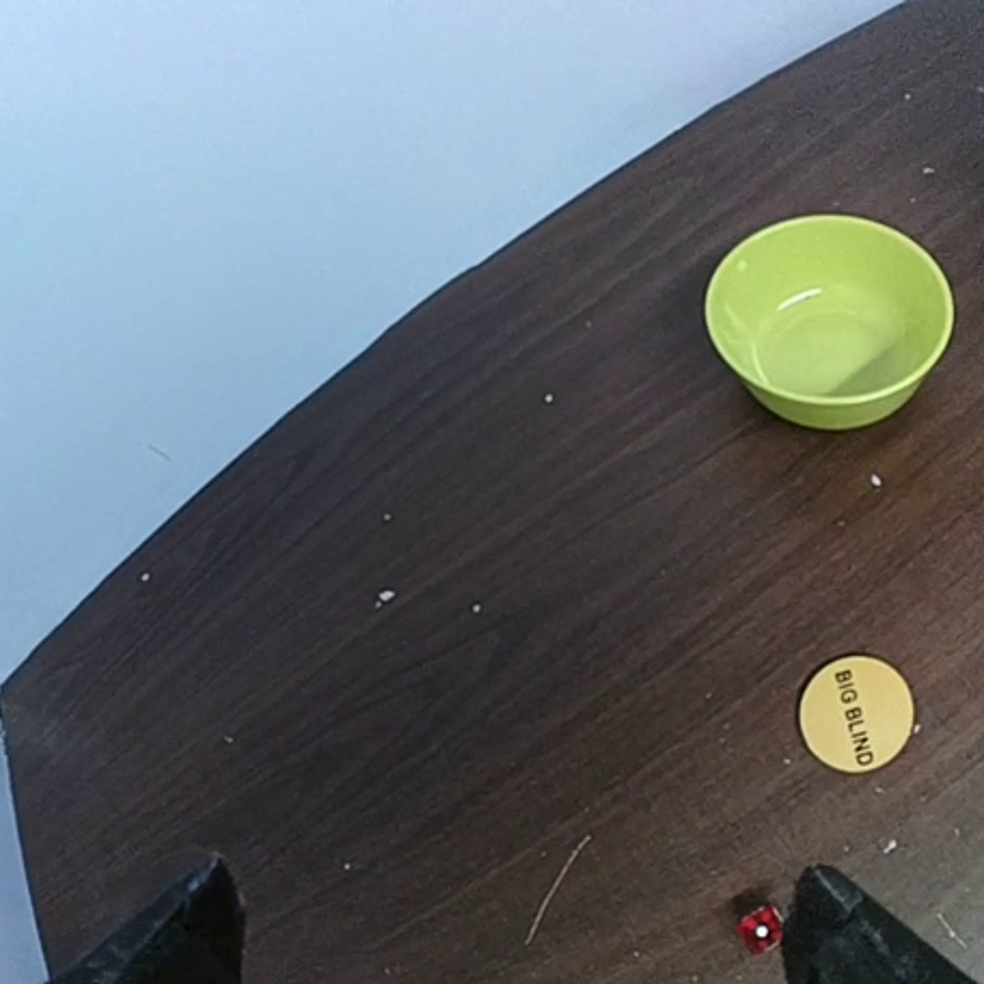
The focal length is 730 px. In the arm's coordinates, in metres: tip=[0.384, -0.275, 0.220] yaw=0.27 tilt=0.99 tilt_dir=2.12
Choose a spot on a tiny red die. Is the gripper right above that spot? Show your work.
Tiny red die: at (760, 928)
Where the gripper would land: (707, 902)
Error right in the image ≈ 0.022 m
Error up in the image ≈ -0.012 m
Image right, in the arm's axes = (cos(yaw), sin(yaw)) = (cos(0.27), sin(0.27)) = (0.964, 0.267)
Image up, in the arm's axes = (-sin(yaw), cos(yaw)) = (-0.267, 0.964)
Move = error right × image right + error up × image up = 0.022 × (0.964, 0.267) + (-0.012) × (-0.267, 0.964) = (0.024, -0.006) m
New position = tip + move = (0.384, -0.275) + (0.024, -0.006) = (0.408, -0.281) m
Distance to move = √(0.024² + (-0.006)²) = 0.025 m
Lined up (within 0.02 m)? 0.025 ≥ 0.02, so no
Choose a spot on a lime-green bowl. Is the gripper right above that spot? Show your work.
Lime-green bowl: at (827, 307)
Where the gripper would land: (707, 902)
Error right in the image ≈ 0.099 m
Error up in the image ≈ 0.265 m
Image right, in the arm's axes = (cos(yaw), sin(yaw)) = (cos(0.27), sin(0.27)) = (0.964, 0.267)
Image up, in the arm's axes = (-sin(yaw), cos(yaw)) = (-0.267, 0.964)
Move = error right × image right + error up × image up = 0.099 × (0.964, 0.267) + 0.265 × (-0.267, 0.964) = (0.025, 0.282) m
New position = tip + move = (0.384, -0.275) + (0.025, 0.282) = (0.409, 0.007) m
Distance to move = √(0.025² + 0.282²) = 0.283 m
Lined up (within 0.02 m)? 0.283 ≥ 0.02, so no
